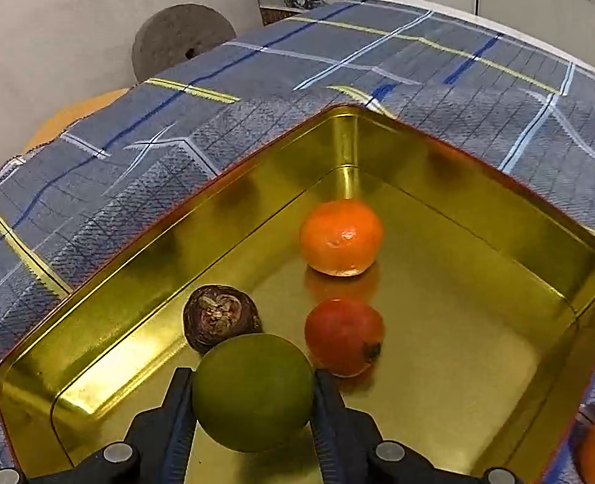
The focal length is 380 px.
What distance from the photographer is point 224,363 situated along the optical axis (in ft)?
0.330

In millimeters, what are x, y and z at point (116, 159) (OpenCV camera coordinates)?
(-127, -61, 248)

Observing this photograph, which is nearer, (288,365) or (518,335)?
(288,365)

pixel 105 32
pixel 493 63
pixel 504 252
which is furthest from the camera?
pixel 105 32

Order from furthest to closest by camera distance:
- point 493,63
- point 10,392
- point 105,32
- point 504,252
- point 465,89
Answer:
1. point 105,32
2. point 493,63
3. point 465,89
4. point 504,252
5. point 10,392

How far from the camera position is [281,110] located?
0.240 metres

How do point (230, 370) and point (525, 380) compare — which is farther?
point (525, 380)

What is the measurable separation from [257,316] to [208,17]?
1545 mm

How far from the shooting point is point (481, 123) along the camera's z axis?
0.813ft

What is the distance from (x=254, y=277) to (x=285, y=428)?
10.9cm

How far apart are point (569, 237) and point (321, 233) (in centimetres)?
11.9

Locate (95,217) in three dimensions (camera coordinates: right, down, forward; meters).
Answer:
(-0.106, -0.015, 0.183)

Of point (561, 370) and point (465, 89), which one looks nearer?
point (561, 370)

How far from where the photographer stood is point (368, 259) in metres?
0.171

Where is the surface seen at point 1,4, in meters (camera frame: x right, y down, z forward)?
(-0.980, -0.884, 0.846)

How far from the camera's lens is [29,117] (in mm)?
1159

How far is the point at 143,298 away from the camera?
0.176 meters

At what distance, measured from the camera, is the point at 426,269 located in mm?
188

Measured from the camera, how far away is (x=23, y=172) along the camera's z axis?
1.003ft

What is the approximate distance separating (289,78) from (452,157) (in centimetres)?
20.7

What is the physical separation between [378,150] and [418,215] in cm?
4.3

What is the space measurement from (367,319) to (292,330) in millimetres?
43

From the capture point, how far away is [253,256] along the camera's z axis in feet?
0.668
